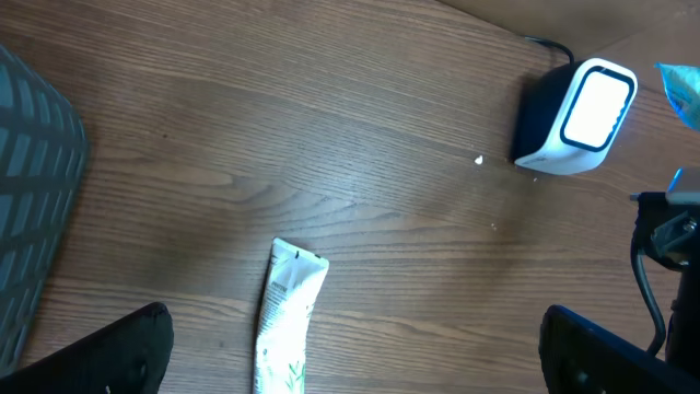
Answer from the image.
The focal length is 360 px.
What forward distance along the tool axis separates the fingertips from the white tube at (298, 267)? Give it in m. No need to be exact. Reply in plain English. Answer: In the pointing direction, the distance still to close between the jaws and the white tube at (298, 267) is 0.20 m.
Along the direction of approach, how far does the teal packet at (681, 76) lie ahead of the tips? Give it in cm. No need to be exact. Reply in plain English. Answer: Depth-wise, along the approach, the teal packet at (681, 76) lies in front of the fingers by 25 cm.
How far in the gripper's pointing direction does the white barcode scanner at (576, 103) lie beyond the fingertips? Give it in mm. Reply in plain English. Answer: To be level with the white barcode scanner at (576, 103), the gripper must still advance 318 mm.
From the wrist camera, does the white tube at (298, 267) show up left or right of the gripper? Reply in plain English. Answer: Aligning the TCP with the white tube at (298, 267) requires a shift to the left.
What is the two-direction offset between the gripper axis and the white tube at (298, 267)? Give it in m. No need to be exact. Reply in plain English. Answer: To line the gripper up with the white tube at (298, 267) in its own frame, it should move 0.05 m left and 0.13 m down.
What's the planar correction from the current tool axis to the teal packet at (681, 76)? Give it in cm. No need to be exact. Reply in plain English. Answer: In the tool frame, pointing the fingers straight at the teal packet at (681, 76) calls for a shift of 28 cm right and 3 cm up.
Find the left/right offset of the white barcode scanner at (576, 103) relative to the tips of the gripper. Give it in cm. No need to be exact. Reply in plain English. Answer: The TCP must translate sideways to align with the white barcode scanner at (576, 103), by 24 cm right.
